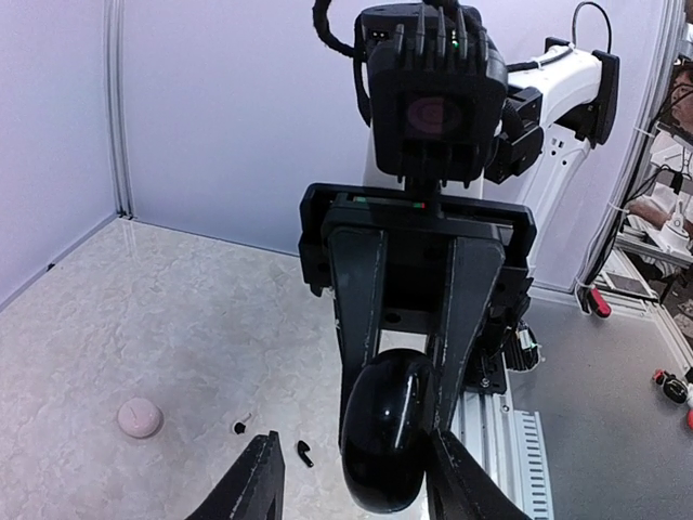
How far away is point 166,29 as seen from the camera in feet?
1.908

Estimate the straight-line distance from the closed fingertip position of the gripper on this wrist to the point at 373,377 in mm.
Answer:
23

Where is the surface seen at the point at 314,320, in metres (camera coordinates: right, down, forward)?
(-0.049, 0.088, 0.562)

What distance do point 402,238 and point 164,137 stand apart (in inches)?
28.74

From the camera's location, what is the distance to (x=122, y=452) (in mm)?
329

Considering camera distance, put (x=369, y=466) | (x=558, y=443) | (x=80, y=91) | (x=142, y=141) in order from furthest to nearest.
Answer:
1. (x=142, y=141)
2. (x=80, y=91)
3. (x=558, y=443)
4. (x=369, y=466)

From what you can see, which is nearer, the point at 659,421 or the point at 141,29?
the point at 659,421

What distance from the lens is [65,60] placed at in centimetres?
49.8

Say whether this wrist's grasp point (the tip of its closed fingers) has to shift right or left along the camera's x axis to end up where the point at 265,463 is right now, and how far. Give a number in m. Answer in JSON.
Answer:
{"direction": "left", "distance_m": 0.020}

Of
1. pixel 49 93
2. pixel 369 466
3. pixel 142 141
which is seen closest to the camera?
pixel 369 466

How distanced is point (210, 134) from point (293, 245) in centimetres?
28.0

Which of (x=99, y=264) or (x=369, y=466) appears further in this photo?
(x=99, y=264)

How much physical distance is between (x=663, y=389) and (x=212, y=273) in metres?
0.813

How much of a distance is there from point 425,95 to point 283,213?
67.3 cm

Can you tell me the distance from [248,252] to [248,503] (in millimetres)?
645

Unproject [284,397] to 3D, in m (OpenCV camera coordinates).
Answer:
(-0.076, 0.164, 0.436)

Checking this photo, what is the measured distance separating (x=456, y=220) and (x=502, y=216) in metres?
0.025

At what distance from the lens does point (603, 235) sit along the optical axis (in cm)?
61.8

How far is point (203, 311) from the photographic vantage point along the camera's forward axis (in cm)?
54.1

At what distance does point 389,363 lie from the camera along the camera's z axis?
9.2 cm

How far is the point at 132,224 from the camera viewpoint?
0.716 m

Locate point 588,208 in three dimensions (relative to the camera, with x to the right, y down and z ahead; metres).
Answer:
(0.451, -0.098, 0.616)

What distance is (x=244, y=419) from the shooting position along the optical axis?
39.9 centimetres

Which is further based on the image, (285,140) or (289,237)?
(289,237)

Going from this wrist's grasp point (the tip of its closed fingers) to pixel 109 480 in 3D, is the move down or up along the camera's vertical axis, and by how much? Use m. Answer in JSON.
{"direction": "down", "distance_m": 0.177}

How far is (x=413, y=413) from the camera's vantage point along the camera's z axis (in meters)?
0.086

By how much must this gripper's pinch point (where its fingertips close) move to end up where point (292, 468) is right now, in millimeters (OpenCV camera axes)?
(-59, 167, 264)
